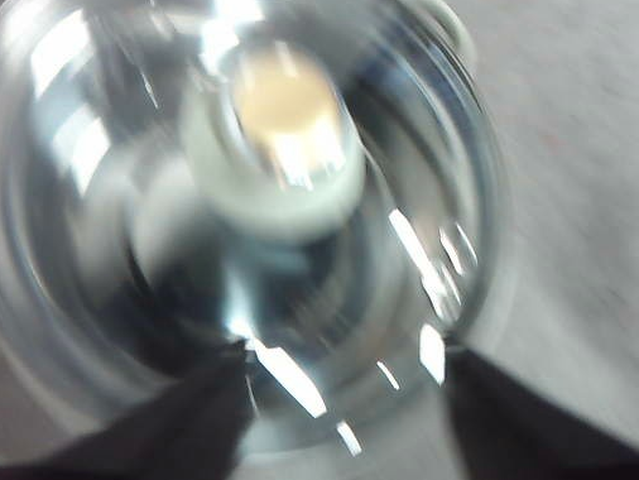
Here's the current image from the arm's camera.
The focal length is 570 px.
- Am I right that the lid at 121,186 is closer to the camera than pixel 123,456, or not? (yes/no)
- No
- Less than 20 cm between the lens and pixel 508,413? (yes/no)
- Yes
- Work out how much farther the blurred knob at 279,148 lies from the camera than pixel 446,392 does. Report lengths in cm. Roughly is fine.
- 8 cm
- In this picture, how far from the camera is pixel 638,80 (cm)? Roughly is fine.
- 53 cm
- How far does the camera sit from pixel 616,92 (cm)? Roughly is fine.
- 52 cm
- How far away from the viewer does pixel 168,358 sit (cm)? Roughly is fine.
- 29 cm
